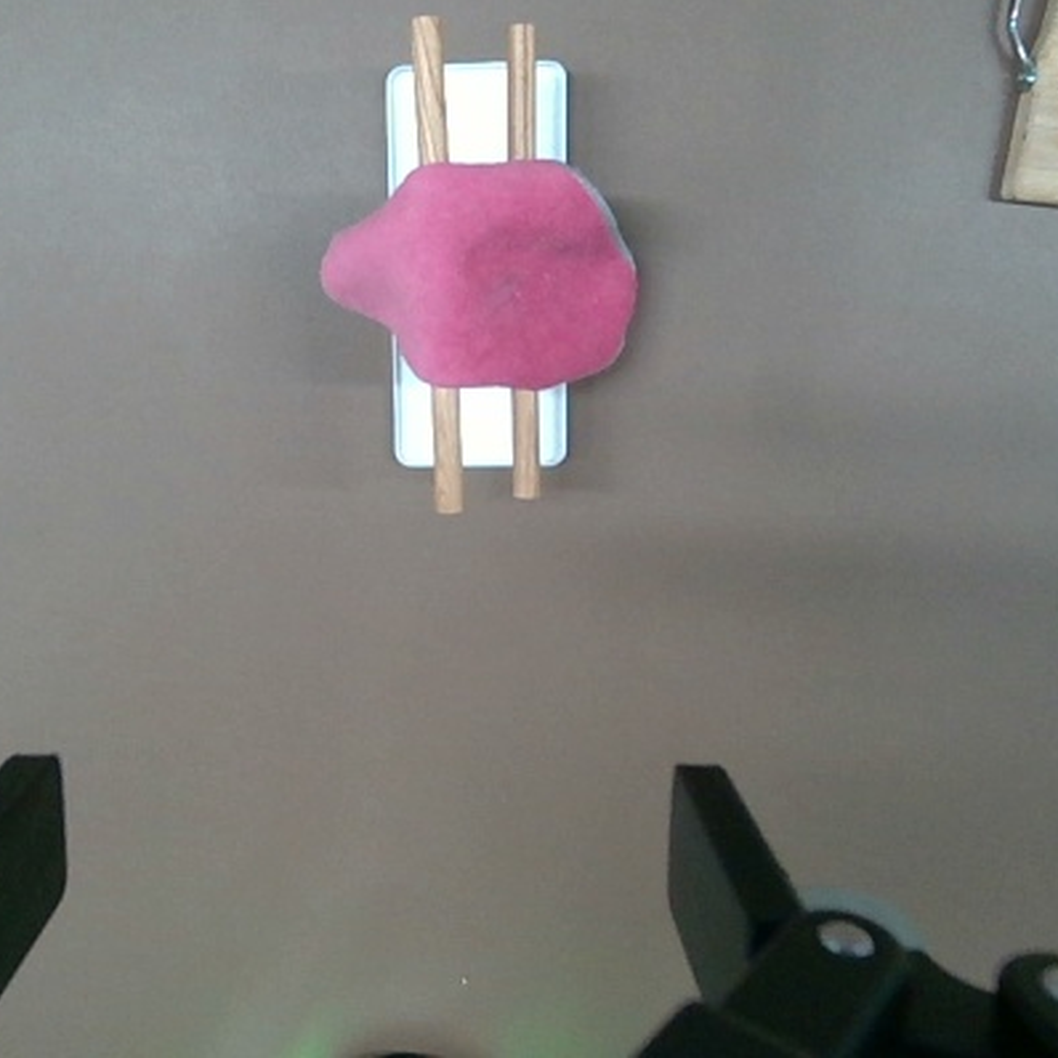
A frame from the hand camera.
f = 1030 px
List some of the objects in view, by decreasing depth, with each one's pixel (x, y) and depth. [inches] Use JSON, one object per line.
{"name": "white rectangular tray", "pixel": [474, 94], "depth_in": 24.0}
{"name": "pink plush toy", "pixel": [519, 275], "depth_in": 20.4}
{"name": "wooden stick", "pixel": [522, 49], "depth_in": 20.2}
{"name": "wooden stick", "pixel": [426, 30], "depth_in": 19.4}

